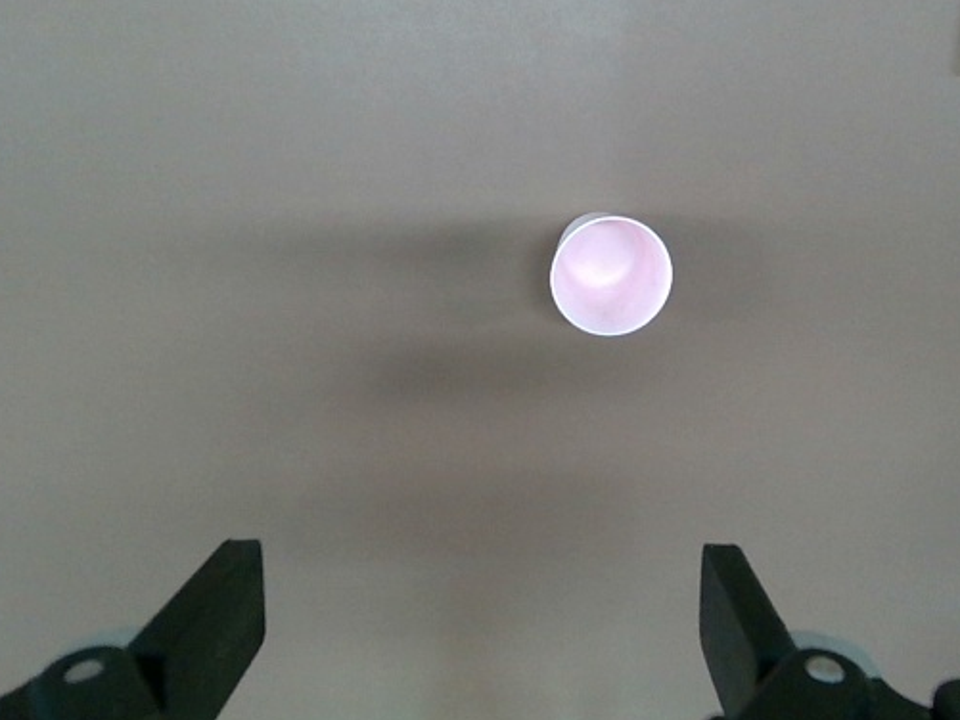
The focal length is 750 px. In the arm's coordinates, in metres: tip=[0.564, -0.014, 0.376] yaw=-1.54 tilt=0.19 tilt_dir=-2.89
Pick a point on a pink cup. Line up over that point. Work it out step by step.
Pink cup: pixel (610, 276)
Where the gripper would land: (495, 223)
Offset right in the picture ≈ 0.082 m
Offset up in the picture ≈ -0.041 m
Picture right, in the arm's axes = (cos(yaw), sin(yaw)) = (cos(-1.54), sin(-1.54)) = (0.031, -1.000)
Picture up, in the arm's axes = (-sin(yaw), cos(yaw)) = (1.000, 0.031)
Move = offset right × picture right + offset up × picture up = 0.082 × (0.031, -1.000) + (-0.041) × (1.000, 0.031) = (-0.038, -0.083) m
Goal = tip + move = (0.564, -0.014) + (-0.038, -0.083) = (0.526, -0.097) m
Distance to move = √((-0.038)² + (-0.083)²) = 0.091 m
Lined up before the move (within 0.02 m)? 0.091 ≥ 0.02, so no
